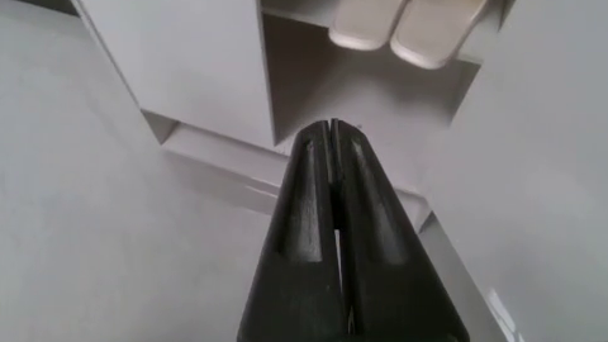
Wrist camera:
Which object lies further away from the lens, the spot at pixel (8, 57) or the spot at pixel (204, 127)? Reply in plain English. Of the spot at pixel (8, 57) and the spot at pixel (204, 127), the camera is farther from the spot at pixel (8, 57).
Compute the depth of the spot at pixel (473, 265) in camera coordinates. Measure in inches. Reply in plain English. Along the camera's viewing axis, the spot at pixel (473, 265) is 23.9 inches out.
Calculate the distance from the spot at pixel (473, 265) to the spot at pixel (8, 57). Measure in inches. Reply in plain English. The spot at pixel (8, 57) lies at a distance from the spot at pixel (473, 265) of about 47.3 inches.
